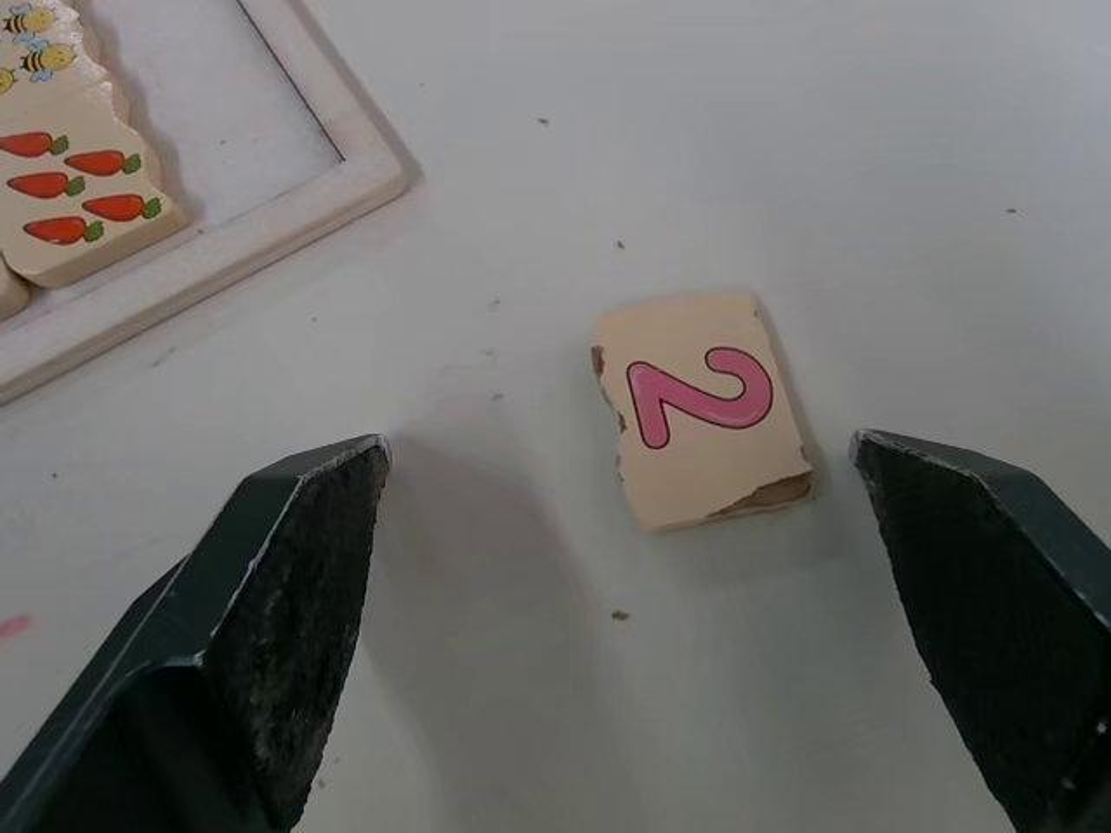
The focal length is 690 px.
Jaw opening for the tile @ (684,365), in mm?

25 mm.

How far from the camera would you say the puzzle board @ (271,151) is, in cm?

13 cm.

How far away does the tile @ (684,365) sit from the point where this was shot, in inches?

4 in.

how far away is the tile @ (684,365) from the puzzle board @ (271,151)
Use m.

0.09 m.

